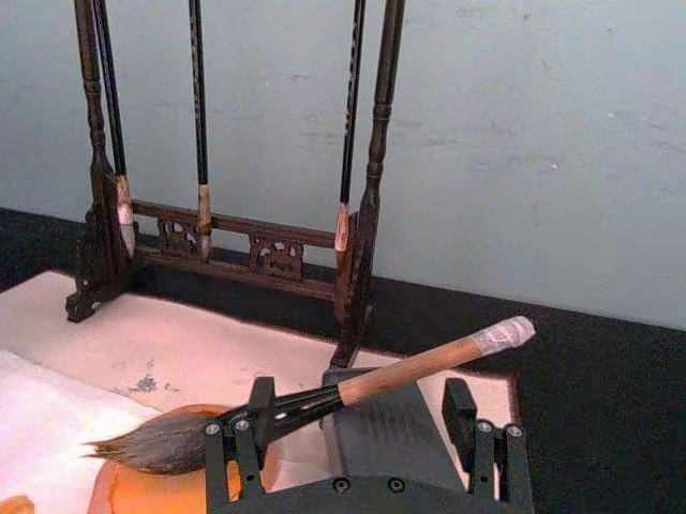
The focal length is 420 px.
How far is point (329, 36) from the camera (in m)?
0.437
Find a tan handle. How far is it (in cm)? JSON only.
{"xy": [510, 332], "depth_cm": 23.4}
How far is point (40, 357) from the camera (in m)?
0.346
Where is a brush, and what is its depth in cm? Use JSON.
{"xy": [167, 444], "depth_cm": 23.6}
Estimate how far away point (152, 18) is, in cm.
48.2
